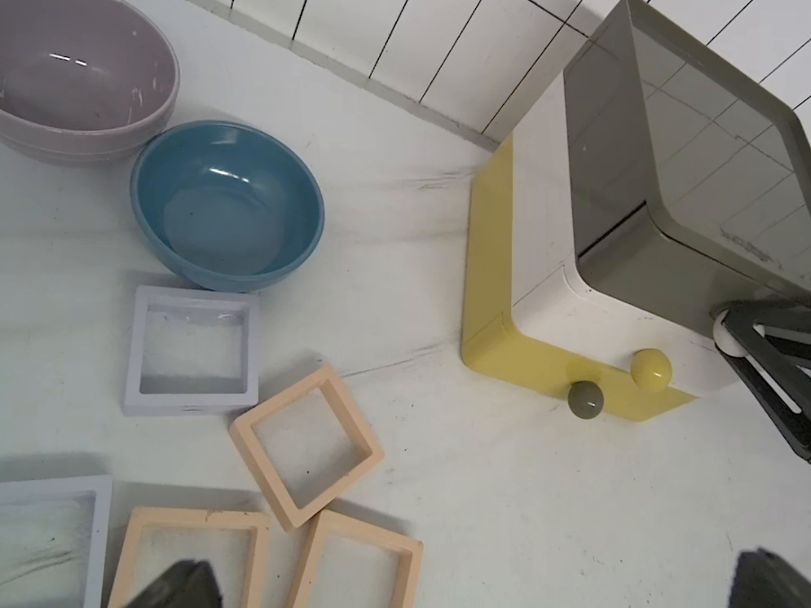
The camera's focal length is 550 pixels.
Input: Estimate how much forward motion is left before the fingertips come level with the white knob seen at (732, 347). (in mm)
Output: 210
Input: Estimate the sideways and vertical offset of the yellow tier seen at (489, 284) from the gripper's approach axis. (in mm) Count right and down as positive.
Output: (27, 121)
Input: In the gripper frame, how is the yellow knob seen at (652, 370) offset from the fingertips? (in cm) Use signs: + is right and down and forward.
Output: (13.7, 14.5, 24.8)
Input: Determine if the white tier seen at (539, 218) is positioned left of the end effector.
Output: no
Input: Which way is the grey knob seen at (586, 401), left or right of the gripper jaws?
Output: right
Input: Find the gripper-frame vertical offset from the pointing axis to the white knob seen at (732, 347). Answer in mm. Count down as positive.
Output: 101
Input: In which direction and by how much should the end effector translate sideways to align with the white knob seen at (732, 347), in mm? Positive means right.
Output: 165
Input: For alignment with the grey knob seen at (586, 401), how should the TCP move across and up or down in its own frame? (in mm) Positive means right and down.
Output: (103, 197)
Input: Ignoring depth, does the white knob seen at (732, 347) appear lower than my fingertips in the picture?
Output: no
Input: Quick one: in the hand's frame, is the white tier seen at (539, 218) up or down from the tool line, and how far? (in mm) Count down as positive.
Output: 62
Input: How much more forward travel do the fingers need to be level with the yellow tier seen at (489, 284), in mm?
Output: 322
